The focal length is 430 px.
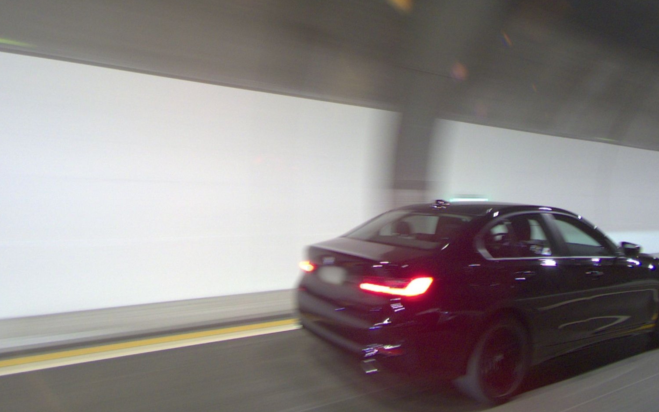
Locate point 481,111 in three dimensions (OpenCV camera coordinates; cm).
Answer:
(319, -190, 905)

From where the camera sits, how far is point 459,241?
3.23 m

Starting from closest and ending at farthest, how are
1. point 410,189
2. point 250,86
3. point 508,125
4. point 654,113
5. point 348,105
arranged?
1. point 250,86
2. point 348,105
3. point 410,189
4. point 508,125
5. point 654,113

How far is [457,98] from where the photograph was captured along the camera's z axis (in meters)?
8.63

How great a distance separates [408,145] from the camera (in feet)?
27.4

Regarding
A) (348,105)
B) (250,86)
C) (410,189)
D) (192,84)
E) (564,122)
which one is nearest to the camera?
(192,84)

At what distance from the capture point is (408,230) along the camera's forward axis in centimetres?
341

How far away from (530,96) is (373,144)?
4.18 metres

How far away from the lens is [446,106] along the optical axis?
336 inches

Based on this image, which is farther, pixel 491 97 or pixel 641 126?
pixel 641 126

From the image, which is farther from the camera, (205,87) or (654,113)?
(654,113)

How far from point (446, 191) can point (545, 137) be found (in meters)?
3.37

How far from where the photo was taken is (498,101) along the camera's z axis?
362 inches

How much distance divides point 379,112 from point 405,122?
2.35 ft

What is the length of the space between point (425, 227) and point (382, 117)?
4894 mm

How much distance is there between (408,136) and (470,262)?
5415 mm

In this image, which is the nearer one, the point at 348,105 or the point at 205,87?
the point at 205,87

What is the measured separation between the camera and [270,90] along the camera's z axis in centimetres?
666

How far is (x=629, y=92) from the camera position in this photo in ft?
37.0

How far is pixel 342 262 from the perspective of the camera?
284 centimetres

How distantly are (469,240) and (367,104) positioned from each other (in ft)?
15.7

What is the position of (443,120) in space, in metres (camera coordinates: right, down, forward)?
(2.30, -1.64, 8.62)

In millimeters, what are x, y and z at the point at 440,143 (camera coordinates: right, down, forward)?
(2258, -1215, 8777)
